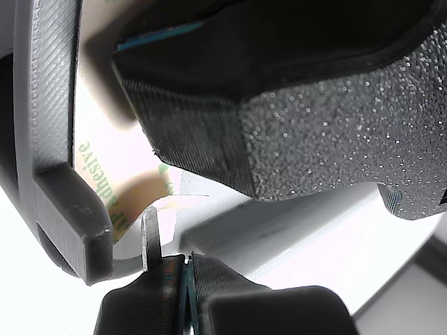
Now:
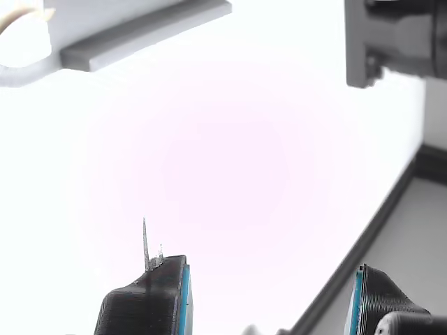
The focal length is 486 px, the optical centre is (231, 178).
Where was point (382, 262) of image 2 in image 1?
out of view
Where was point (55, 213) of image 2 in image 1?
out of view
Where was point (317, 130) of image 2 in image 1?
[364, 237]
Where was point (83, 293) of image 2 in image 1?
out of view
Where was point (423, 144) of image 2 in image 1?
[434, 237]
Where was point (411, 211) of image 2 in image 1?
[401, 300]
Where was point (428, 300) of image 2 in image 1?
out of view
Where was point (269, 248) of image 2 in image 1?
out of view
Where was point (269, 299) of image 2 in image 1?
out of view
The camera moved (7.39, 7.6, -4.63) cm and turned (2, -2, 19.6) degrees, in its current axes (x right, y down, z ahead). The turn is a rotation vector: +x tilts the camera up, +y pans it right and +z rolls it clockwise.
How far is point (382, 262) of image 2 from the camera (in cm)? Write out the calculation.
In image 1: out of view, so can't triangulate
Estimated depth ~ 81.9 cm
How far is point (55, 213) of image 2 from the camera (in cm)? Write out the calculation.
In image 1: out of view, so can't triangulate
Estimated depth ~ 24.2 cm
